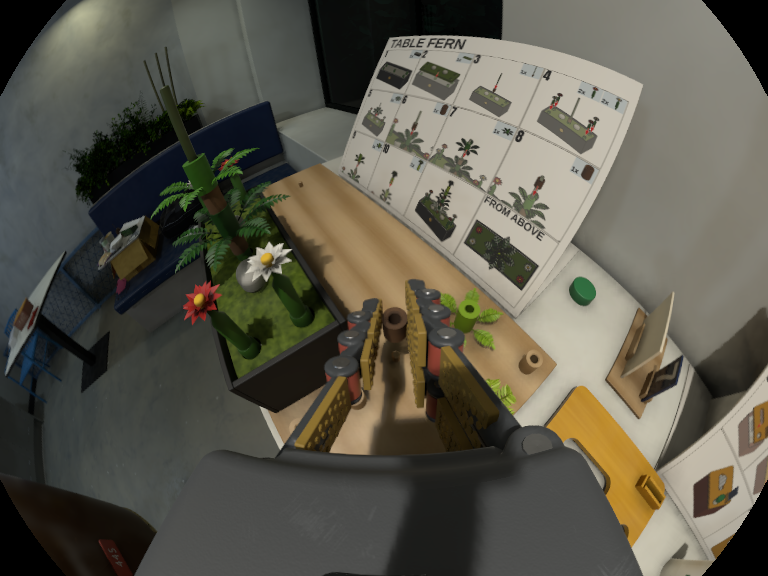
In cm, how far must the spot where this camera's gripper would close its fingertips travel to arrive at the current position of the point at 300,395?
12.1

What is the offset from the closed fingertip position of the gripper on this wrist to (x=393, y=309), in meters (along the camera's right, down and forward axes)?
(0.000, -0.006, 0.016)

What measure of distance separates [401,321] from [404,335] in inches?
0.65

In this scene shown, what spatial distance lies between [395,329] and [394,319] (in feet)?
0.056

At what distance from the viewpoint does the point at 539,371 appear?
216 millimetres

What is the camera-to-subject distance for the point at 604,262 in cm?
29.3

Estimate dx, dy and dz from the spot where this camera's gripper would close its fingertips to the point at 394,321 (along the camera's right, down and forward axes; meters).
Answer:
(0.001, 0.004, 0.025)

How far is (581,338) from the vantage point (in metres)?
0.239

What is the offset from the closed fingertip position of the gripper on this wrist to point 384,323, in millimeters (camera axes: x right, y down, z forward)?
(-6, 3, 10)

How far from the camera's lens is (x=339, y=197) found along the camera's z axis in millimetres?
413

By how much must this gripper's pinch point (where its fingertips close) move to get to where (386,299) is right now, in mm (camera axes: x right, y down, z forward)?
(-4, -9, 115)

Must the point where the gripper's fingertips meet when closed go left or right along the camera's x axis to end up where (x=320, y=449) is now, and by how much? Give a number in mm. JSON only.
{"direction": "left", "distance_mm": 28}

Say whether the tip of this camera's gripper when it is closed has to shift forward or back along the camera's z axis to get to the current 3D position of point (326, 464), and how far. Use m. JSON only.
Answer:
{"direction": "back", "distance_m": 0.121}

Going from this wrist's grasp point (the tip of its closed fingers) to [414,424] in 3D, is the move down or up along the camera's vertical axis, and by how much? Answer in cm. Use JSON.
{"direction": "down", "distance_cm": 9.6}

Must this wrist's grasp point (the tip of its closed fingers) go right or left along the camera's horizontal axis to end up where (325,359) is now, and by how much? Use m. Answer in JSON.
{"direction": "left", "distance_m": 0.053}

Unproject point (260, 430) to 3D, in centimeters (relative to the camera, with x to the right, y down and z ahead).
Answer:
(-55.6, 64.1, 95.0)

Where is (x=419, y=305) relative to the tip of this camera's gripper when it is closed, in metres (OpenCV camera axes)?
(0.012, -0.013, -0.035)

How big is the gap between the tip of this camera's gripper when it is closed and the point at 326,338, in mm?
50

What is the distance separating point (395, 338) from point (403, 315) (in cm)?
1.9

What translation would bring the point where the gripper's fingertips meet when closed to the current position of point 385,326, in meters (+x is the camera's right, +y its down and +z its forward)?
(-0.006, 0.005, 0.009)
